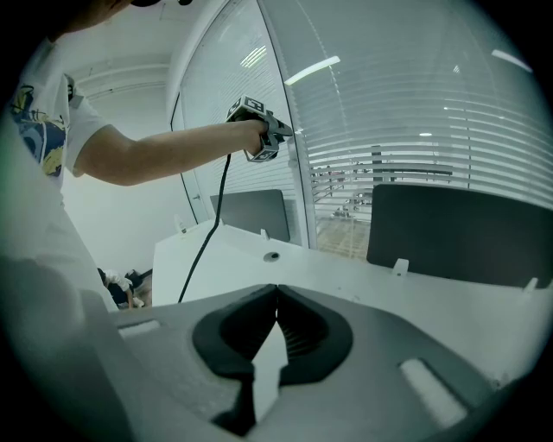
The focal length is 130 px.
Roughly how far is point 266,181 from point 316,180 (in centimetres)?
23.3

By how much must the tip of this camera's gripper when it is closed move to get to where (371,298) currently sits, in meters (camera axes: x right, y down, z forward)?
(0.236, 0.136, 0.140)

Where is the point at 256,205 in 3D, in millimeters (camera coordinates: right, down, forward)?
(-102, -73, 622)

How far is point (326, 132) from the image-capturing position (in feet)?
1.11

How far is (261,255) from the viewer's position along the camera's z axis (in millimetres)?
532

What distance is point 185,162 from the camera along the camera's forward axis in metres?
0.20

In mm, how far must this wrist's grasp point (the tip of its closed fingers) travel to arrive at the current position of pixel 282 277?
315

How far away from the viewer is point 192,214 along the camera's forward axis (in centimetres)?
199.0

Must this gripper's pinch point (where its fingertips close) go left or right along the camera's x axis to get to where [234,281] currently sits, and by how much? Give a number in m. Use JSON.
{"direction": "left", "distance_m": 0.138}

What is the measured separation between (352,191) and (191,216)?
7.783ft

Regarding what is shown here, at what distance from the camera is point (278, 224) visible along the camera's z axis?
22.28 inches

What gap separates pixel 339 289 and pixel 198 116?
1.36m

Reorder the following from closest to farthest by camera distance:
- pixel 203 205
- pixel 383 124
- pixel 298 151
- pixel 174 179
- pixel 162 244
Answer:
pixel 383 124 → pixel 298 151 → pixel 162 244 → pixel 203 205 → pixel 174 179

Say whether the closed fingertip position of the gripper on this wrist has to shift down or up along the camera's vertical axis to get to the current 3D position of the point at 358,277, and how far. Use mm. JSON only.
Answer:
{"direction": "down", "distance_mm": 111}

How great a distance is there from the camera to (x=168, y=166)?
18.4 centimetres

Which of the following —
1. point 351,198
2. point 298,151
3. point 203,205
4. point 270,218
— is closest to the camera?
point 351,198

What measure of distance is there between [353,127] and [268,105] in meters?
0.34

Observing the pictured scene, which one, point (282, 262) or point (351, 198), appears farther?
point (282, 262)

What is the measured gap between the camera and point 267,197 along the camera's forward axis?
551mm

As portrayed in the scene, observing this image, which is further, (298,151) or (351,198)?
(298,151)

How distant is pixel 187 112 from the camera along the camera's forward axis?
0.91 meters

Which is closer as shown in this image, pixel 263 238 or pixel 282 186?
pixel 282 186

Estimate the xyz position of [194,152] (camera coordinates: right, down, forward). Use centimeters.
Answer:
(-15.0, -12.4, 20.0)

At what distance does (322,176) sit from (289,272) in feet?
1.09

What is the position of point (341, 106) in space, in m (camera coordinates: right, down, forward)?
(0.182, -0.321, 0.277)

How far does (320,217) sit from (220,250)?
1.652ft

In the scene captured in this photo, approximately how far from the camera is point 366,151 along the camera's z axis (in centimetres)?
28.7
